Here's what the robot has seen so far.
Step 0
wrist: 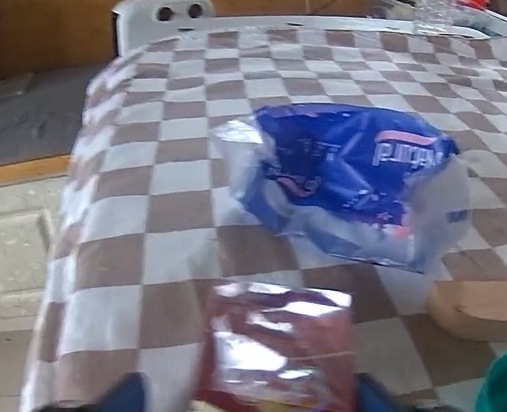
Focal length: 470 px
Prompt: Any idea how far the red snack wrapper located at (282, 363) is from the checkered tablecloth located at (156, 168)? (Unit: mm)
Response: 209 mm

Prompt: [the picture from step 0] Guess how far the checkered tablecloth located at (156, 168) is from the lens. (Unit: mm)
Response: 310 mm

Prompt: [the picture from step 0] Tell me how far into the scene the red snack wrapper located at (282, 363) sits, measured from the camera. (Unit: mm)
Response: 127 mm

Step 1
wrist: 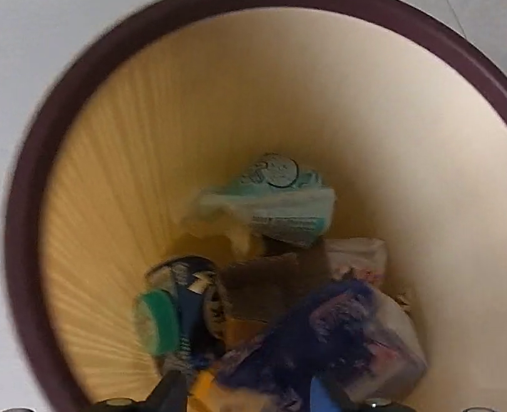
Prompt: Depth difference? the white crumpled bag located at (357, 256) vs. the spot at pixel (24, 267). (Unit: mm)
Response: 185 mm

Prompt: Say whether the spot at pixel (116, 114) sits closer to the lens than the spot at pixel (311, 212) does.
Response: Yep

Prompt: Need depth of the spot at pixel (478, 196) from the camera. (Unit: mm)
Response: 252 mm

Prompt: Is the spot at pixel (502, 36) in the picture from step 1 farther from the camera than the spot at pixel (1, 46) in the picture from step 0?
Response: Nope

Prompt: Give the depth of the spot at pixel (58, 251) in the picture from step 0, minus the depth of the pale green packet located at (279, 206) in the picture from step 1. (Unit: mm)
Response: -60 mm

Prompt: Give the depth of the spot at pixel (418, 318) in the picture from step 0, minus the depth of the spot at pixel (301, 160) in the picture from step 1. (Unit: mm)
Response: -143 mm

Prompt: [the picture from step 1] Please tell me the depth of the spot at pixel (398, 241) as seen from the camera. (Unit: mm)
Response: 337 mm

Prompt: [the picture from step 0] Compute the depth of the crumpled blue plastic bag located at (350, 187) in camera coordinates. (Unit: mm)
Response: 241 mm

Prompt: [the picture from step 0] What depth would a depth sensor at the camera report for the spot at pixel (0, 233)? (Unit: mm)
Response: 943 mm

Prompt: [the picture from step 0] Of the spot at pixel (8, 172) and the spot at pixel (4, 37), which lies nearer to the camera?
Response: The spot at pixel (8, 172)

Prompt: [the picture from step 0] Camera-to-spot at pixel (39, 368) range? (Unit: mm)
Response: 176 mm

